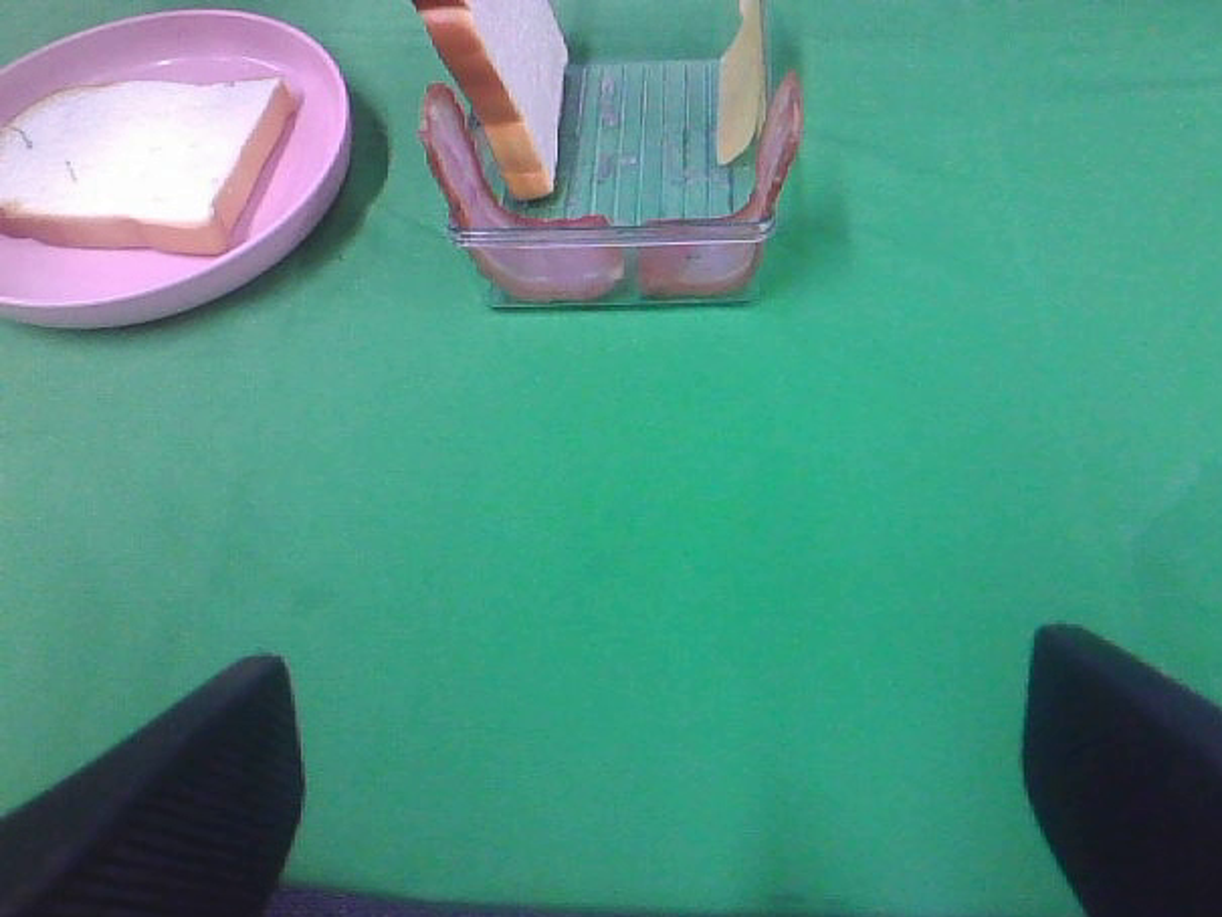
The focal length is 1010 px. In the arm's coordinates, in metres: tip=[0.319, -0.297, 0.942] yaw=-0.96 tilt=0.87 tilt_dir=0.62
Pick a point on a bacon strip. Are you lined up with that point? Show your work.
Bacon strip: at (540, 273)
Spot straight below the gripper: (642, 890)
Gap right in the picture: about -0.040 m
Gap up in the picture: about 0.236 m
Picture right, in the arm's axes = (cos(yaw), sin(yaw)) = (cos(-0.96), sin(-0.96)) = (0.574, -0.819)
Picture up, in the arm's axes = (-sin(yaw), cos(yaw)) = (0.819, 0.574)
Move = gap right * picture right + gap up * picture up = -0.040 * (0.574, -0.819) + 0.236 * (0.819, 0.574) = (0.170, 0.168) m
Target = tip + move = (0.319, -0.297) + (0.170, 0.168) = (0.489, -0.129) m
Length of the move = sqrt(0.170^2 + 0.168^2) = 0.239 m
Lined up (within 0.02 m)? 0.239 >= 0.02, so no
